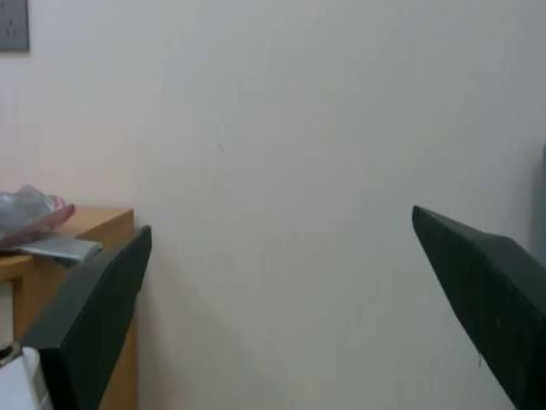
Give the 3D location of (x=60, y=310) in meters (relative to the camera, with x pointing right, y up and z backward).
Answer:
(-0.055, -0.020, -0.081)

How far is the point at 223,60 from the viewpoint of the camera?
642 mm

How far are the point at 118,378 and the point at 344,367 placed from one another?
467 mm

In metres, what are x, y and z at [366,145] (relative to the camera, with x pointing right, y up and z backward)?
(0.189, 0.092, -0.677)

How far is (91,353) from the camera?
0.272 feet

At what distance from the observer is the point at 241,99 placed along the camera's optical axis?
65.2 cm

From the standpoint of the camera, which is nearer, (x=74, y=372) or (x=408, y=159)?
(x=74, y=372)

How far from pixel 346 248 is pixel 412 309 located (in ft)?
0.598

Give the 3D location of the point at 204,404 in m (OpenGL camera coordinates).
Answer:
(-0.155, -0.332, -0.720)

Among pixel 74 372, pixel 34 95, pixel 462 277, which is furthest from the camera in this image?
pixel 34 95

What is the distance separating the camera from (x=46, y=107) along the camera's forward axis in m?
0.631

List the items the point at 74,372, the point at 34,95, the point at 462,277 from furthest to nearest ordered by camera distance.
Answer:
the point at 34,95 > the point at 462,277 > the point at 74,372

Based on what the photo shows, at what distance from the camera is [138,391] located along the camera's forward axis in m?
0.702

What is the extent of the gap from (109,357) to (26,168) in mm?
723

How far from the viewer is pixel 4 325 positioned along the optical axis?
0.342m

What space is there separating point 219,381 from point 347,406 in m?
0.289

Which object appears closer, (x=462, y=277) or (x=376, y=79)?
(x=462, y=277)

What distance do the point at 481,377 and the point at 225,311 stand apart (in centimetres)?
58.5

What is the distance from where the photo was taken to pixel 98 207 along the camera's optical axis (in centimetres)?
65.0

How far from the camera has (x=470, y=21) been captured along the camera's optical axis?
2.166 ft

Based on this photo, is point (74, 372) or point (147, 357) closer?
point (74, 372)

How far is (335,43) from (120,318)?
637mm

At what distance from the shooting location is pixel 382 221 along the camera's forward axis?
697 mm
